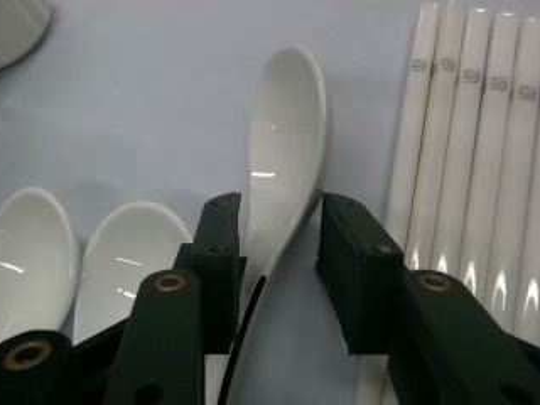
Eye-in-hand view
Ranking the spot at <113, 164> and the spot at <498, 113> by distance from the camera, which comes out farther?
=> The spot at <113, 164>
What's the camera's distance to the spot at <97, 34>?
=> Approx. 176 mm
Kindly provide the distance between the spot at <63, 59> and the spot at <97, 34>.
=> Approx. 21 mm
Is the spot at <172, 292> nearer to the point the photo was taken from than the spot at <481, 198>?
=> Yep
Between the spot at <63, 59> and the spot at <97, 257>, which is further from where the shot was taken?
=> The spot at <63, 59>
